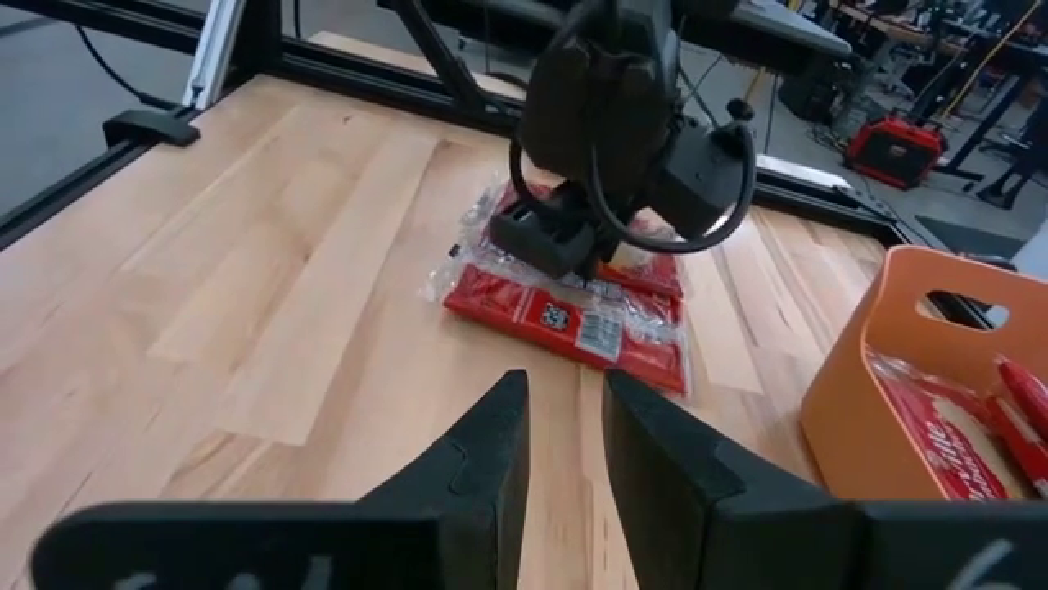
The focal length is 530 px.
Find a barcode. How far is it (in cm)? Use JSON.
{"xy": [598, 341], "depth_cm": 34.0}
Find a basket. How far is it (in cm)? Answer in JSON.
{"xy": [871, 461], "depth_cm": 26.6}
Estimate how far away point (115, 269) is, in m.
0.293
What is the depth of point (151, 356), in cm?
25.8
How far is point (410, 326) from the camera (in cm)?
31.8
